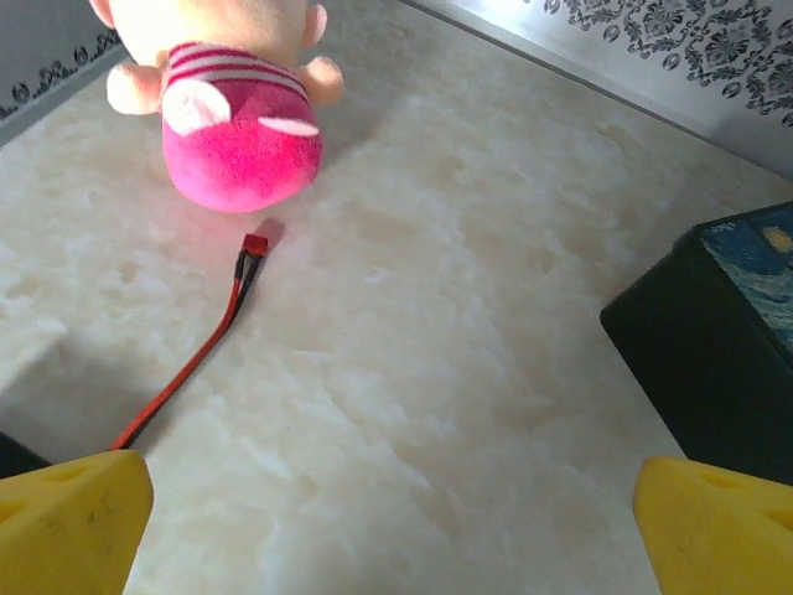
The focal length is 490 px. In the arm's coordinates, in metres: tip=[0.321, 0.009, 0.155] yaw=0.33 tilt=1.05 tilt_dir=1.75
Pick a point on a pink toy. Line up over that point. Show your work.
Pink toy: at (227, 89)
Spot straight below the gripper: (304, 555)
Error right in the image ≈ -0.068 m
Error up in the image ≈ 0.200 m
Image right, in the arm's axes = (cos(yaw), sin(yaw)) = (cos(0.33), sin(0.33)) = (0.946, 0.324)
Image up, in the arm's axes = (-sin(yaw), cos(yaw)) = (-0.324, 0.946)
Move = error right × image right + error up × image up = -0.068 × (0.946, 0.324) + 0.200 × (-0.324, 0.946) = (-0.129, 0.167) m
Goal = tip + move = (0.321, 0.009) + (-0.129, 0.167) = (0.192, 0.176) m
Length of the move = √((-0.129)² + 0.167²) = 0.211 m
Lined up before moving (within 0.02 m)? 0.211 ≥ 0.02, so no
